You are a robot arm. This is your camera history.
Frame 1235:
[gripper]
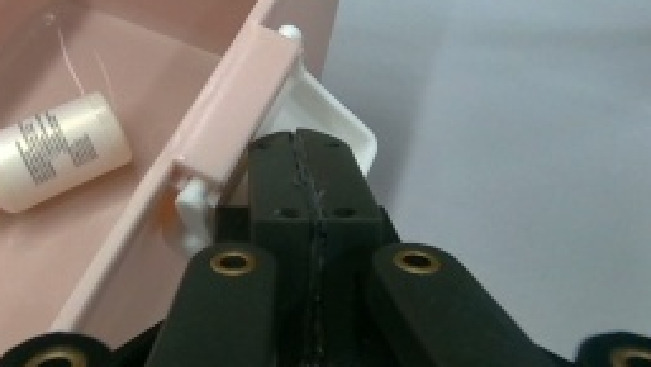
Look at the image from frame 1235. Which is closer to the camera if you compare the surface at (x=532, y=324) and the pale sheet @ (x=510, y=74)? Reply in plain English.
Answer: Should be the surface at (x=532, y=324).
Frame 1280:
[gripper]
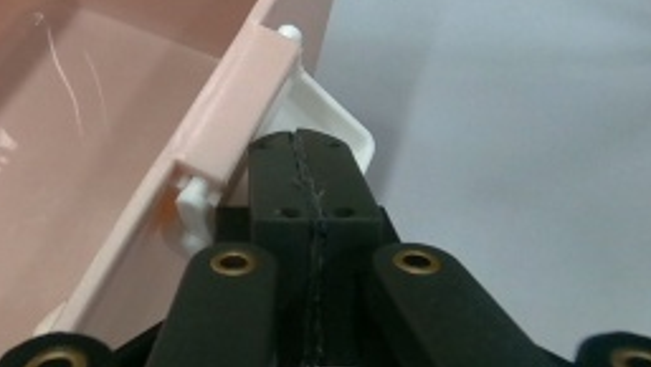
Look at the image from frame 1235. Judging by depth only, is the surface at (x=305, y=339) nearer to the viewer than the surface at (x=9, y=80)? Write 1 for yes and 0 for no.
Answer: 1
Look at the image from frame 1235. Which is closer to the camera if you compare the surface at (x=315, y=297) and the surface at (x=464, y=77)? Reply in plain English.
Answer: It's the surface at (x=315, y=297).
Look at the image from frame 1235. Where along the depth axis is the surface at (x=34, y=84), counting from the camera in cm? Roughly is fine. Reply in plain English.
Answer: Looks like 24 cm.
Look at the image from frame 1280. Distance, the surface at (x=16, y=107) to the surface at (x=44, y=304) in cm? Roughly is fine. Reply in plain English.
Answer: Best guess: 10 cm.
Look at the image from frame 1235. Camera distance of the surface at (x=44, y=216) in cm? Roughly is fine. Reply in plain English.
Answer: Its depth is about 21 cm.
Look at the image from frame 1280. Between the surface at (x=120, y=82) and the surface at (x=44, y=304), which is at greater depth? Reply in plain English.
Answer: The surface at (x=120, y=82), I'd say.
